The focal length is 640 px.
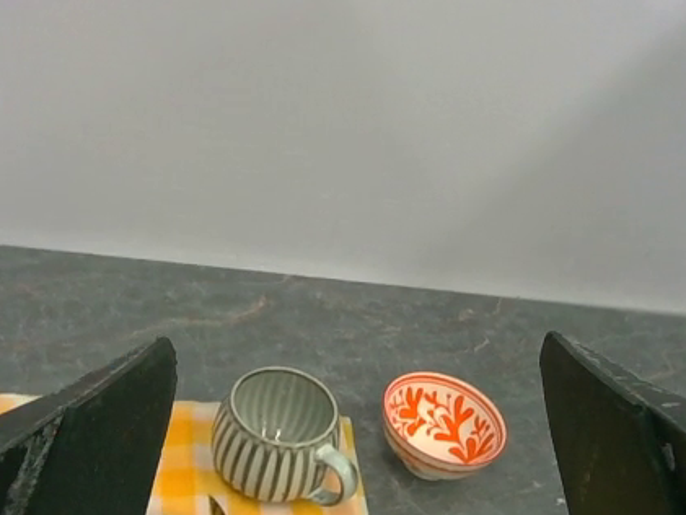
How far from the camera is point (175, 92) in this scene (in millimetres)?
710

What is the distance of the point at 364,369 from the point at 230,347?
144 millimetres

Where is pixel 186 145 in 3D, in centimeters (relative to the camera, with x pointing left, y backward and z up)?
(17.9, -74.2, 12.8)

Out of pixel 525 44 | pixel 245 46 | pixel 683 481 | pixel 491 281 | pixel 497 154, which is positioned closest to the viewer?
pixel 683 481

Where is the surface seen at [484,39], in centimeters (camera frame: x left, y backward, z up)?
(-16.4, -73.9, 25.2)

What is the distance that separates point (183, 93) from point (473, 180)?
37.3 centimetres

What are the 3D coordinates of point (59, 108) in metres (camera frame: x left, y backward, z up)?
(0.304, -0.698, 0.160)

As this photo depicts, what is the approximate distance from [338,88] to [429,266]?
282mm

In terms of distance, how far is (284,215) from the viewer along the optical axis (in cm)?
80.9

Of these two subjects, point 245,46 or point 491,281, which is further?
point 491,281

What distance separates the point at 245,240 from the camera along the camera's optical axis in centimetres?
81.6

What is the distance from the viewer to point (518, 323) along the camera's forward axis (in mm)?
846

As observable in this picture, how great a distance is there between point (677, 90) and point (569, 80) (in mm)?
158

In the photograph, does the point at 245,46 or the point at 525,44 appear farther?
the point at 525,44

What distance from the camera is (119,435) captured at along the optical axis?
0.381 feet

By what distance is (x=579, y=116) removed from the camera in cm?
81.1

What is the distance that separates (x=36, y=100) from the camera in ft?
2.264

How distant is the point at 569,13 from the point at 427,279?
38.0cm

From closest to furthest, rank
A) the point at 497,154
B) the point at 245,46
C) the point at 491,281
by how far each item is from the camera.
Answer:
the point at 245,46 < the point at 497,154 < the point at 491,281

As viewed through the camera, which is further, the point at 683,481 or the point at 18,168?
the point at 18,168

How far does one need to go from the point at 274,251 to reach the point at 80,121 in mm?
273

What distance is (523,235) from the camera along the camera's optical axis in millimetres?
890

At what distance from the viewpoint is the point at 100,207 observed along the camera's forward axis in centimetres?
76.1
